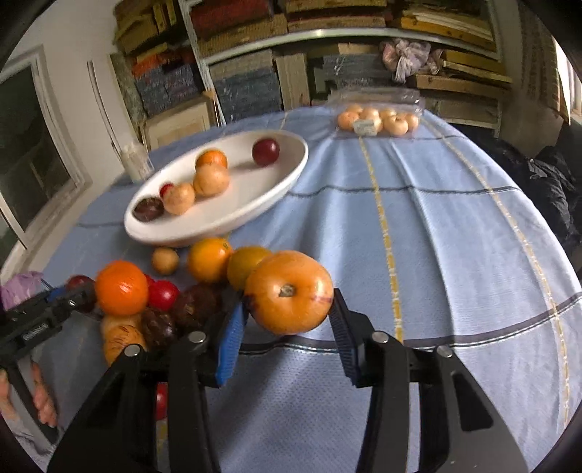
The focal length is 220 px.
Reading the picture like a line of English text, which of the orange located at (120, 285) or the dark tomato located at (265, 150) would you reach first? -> the orange
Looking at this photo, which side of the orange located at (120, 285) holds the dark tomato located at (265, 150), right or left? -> right
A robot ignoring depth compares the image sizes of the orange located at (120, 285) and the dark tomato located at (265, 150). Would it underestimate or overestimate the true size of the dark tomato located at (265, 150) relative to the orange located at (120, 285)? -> underestimate
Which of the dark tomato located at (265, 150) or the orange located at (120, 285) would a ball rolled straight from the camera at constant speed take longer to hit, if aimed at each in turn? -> the dark tomato
